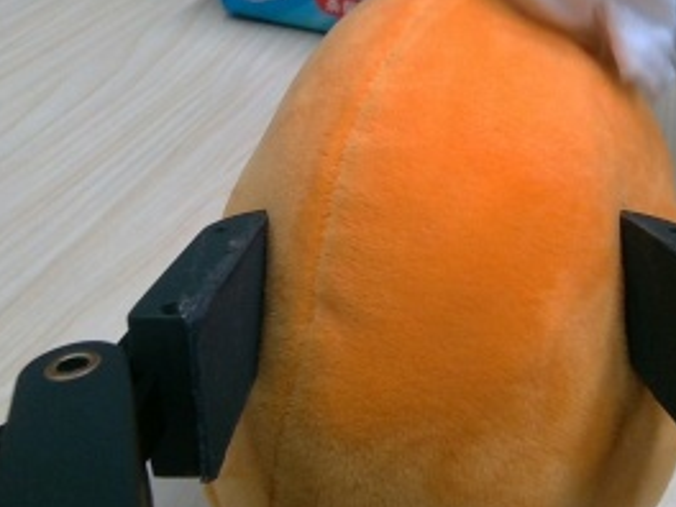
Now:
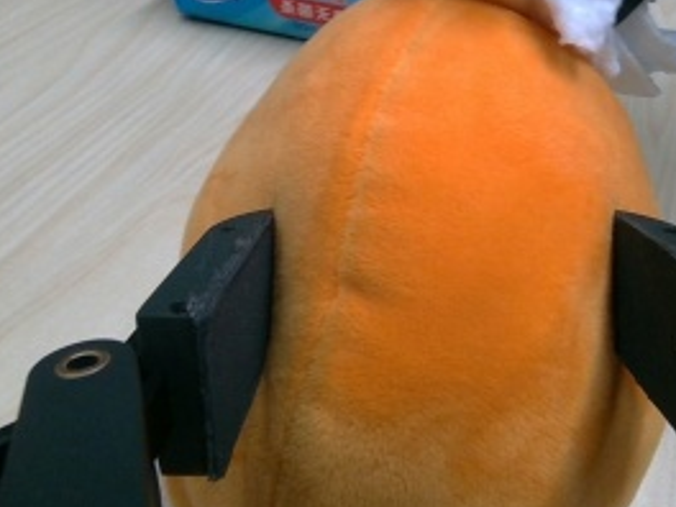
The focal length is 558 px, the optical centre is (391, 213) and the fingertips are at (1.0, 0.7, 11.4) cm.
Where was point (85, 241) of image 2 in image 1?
[148, 229]
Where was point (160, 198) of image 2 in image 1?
[216, 188]
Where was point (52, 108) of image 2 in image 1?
[110, 102]
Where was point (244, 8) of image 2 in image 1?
[289, 6]
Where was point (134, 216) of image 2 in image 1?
[193, 205]
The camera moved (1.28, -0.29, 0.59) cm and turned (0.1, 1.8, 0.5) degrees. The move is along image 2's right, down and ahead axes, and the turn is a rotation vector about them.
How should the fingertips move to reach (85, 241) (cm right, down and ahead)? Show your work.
In image 1: (148, 229)
Lens distortion: small
Corrected for the turn = (148, 229) rotated by (-0.1, -1.8, -0.5) degrees = (127, 232)
Disparity in x = 127 - 85 = 42 px
Pixels from centre = 127 - 391 = -264 px
Depth = (focal length · move right - pixels from centre · move ahead) / disparity = (558 · 1.28 - (-264) · 0.59) / 42 = (714.24 - (-155.76)) / 42 = 870 / 42 = 20.7 cm
Right of the camera = (x - centre x) · depth / focal length = (85 - 391) · 20.7 / 558 = -11.4 cm
Down from the camera = (y - centre y) · depth / focal length = (241 - 213) · 20.7 / 558 = 1.0 cm
Offset = (right, down, depth) - fingertips = (-11.4, 1.0, 20.7) - (1.0, 0.7, 11.4) = (-12.4, 0.3, 9.3) cm
Between the fingers? no
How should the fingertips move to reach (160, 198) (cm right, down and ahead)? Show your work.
In image 1: (216, 188)
Lens distortion: small
Corrected for the turn = (216, 188) rotated by (-0.1, -1.8, -0.5) degrees = (196, 190)
Disparity in x = 196 - 160 = 36 px
Pixels from centre = 196 - 391 = -195 px
Depth = (focal length · move right - pixels from centre · move ahead) / disparity = (558 · 1.28 - (-195) · 0.59) / 36 = (714.24 - (-115.05)) / 36 = 829.29 / 36 = 23.0 cm
Right of the camera = (x - centre x) · depth / focal length = (160 - 391) · 23.0 / 558 = -9.5 cm
Down from the camera = (y - centre y) · depth / focal length = (198 - 213) · 23.0 / 558 = -0.6 cm
Offset = (right, down, depth) - fingertips = (-9.5, -0.6, 23.0) - (1.0, 0.7, 11.4) = (-10.5, -1.3, 11.6) cm
Between the fingers? no
